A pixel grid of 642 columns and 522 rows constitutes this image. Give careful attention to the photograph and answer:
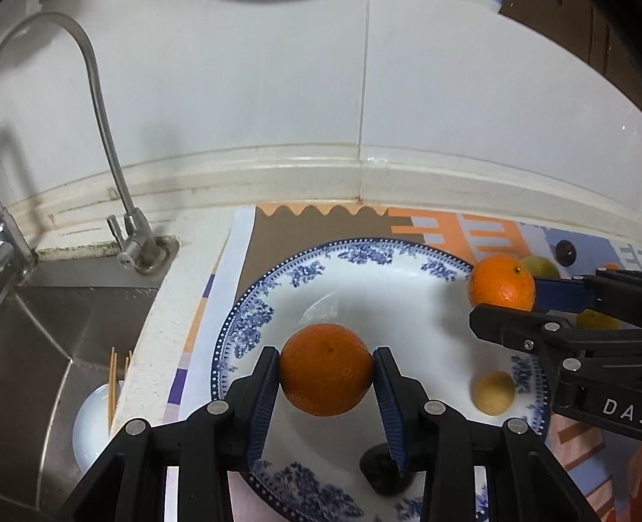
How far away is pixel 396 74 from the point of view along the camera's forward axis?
23.0cm

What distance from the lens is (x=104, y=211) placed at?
0.973 feet

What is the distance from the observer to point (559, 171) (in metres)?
0.281

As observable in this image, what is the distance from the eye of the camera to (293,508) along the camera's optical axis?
0.301ft

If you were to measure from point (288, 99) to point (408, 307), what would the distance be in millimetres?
221

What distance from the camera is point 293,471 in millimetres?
109

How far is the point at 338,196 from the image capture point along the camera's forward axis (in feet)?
1.007

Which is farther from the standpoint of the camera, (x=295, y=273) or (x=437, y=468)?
(x=295, y=273)

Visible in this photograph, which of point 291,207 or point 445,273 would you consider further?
point 291,207

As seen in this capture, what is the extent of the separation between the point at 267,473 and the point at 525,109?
15.95 inches

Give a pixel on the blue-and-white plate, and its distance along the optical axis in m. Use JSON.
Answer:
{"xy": [310, 269], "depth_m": 0.213}

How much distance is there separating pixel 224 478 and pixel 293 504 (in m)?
0.071

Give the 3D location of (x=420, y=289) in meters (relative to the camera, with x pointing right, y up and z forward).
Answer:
(0.075, -0.021, 0.206)

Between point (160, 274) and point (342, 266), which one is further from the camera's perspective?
point (160, 274)

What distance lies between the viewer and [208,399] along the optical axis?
14.5 cm

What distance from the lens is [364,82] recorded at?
23.7 cm

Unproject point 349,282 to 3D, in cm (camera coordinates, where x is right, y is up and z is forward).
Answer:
(2.1, -1.6, 20.9)

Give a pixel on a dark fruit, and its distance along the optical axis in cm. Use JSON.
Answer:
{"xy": [381, 471], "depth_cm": 10.0}

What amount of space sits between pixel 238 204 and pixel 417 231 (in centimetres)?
19.0
